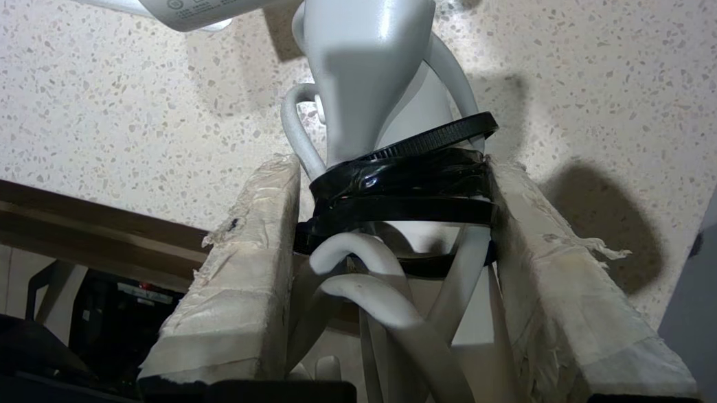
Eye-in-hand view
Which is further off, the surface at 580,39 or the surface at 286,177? surface at 580,39
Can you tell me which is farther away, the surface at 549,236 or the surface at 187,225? surface at 187,225
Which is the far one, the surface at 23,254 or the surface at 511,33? surface at 23,254
